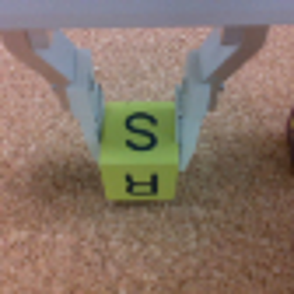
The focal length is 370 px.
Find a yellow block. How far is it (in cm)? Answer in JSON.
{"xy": [138, 159], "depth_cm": 16.7}
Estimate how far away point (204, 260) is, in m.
0.17
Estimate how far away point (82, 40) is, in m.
0.28
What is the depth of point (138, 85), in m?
0.25
